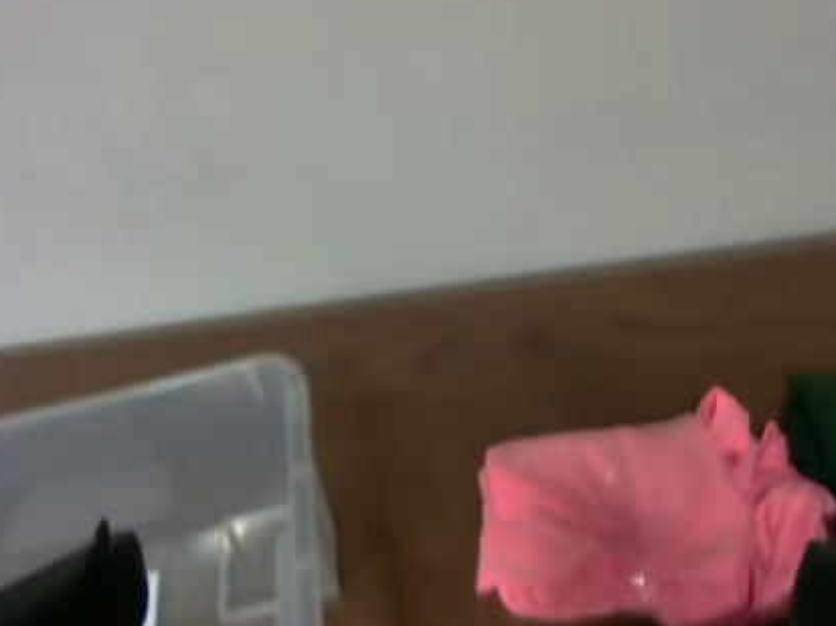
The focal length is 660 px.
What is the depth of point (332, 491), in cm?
46.6
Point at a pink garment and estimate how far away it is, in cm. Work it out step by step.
Location: (656, 521)
Edge pixels: (481, 485), (824, 528)
Span in pixels = √((824 − 481)² + (528 − 485)²) = 346 px
True span ≈ 20.1 cm
Depth = focal length × true span ÷ span in pixels = 660 × 20.1 ÷ 346 = 38.3 cm
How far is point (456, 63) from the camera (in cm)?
46.3
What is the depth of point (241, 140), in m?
0.485
